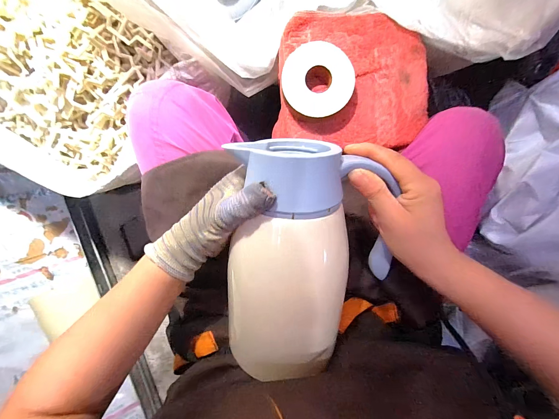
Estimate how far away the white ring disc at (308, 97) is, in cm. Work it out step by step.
Opposite edges: (318, 40), (318, 118)
Physical size: about 11.1 cm
Apparent size = 118 - 40 = 78 px
Focal length: about 250 px
Depth = focal length * physical size / apparent size = 250 * 11.1 / 78 = 35.6 cm
